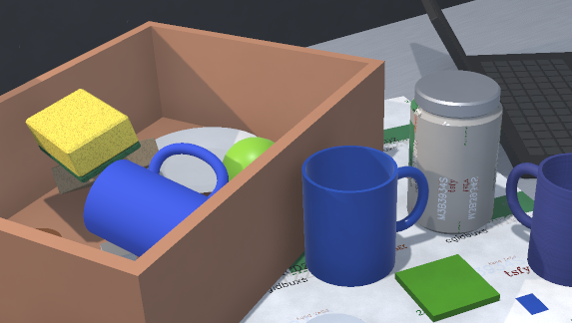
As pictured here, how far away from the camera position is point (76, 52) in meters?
1.22

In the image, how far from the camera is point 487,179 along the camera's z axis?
74.5 cm

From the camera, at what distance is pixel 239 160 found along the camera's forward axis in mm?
778

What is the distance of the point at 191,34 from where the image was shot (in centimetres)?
93.1

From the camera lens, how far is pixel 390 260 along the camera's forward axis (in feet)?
2.35

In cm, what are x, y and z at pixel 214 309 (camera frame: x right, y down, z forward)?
(-5.5, 11.3, 63.2)

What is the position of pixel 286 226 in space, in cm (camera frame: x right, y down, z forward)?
(0.0, 5.7, 71.3)

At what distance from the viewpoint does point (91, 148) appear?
28.66 inches

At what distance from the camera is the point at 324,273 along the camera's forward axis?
71.0 centimetres

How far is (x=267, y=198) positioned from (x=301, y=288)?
9.3 centimetres

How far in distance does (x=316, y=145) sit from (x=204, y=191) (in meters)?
0.15

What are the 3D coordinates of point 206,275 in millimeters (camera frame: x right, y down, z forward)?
(-59, 85, 611)

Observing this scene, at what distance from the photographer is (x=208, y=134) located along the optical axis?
3.084ft

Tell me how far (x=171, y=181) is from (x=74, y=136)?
0.10 m

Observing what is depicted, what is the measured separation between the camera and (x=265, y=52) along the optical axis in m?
0.89
